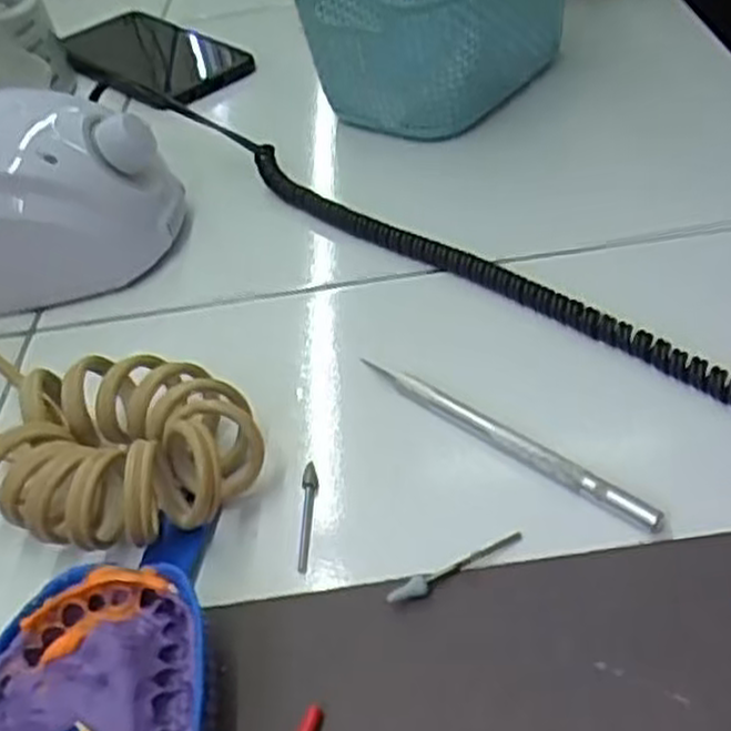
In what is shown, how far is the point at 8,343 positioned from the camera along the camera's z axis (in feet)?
1.392

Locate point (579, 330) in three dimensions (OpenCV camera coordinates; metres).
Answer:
(0.089, -0.015, 0.354)

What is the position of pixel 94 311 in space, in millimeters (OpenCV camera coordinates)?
(-128, -26, 421)

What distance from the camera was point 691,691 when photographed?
0.768 feet

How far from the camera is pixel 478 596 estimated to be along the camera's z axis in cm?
26.7

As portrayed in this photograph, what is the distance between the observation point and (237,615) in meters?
0.281

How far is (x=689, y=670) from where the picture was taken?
0.238 metres

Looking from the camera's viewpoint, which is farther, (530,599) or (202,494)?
(202,494)

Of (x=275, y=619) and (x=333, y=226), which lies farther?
(x=333, y=226)

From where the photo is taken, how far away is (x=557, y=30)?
533 millimetres

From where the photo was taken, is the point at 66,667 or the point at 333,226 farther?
the point at 333,226

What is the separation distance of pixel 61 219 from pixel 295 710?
0.821ft

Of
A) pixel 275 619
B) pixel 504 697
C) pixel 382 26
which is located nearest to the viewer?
pixel 504 697

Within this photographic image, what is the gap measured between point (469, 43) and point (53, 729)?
368 millimetres

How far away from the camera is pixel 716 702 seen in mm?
231

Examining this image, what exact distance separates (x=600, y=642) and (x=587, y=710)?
0.069 ft

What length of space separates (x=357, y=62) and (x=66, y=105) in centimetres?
15.3

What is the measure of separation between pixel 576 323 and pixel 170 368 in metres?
0.163

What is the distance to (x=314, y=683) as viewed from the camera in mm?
256

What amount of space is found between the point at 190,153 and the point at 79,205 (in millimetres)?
107

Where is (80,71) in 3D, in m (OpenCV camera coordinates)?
(-0.205, -0.212, 0.631)

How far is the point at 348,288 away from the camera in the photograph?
402mm

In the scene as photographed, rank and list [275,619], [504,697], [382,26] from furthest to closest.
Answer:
[382,26] → [275,619] → [504,697]
